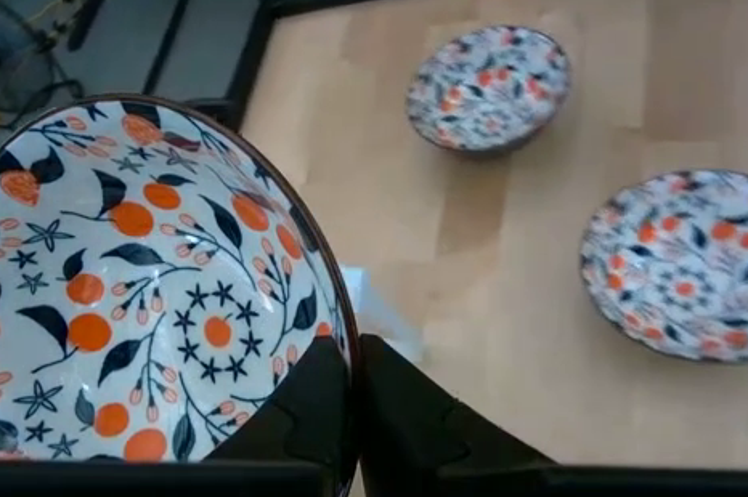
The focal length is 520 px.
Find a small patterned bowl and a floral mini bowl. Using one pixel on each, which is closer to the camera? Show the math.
Small patterned bowl: pixel (488, 90), depth ≈ 44.9 cm
Floral mini bowl: pixel (695, 252), depth ≈ 33.3 cm
Depths: 33.3 < 44.9
Answer: floral mini bowl
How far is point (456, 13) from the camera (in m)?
0.523
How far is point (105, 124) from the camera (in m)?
0.127
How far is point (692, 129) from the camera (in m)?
0.381
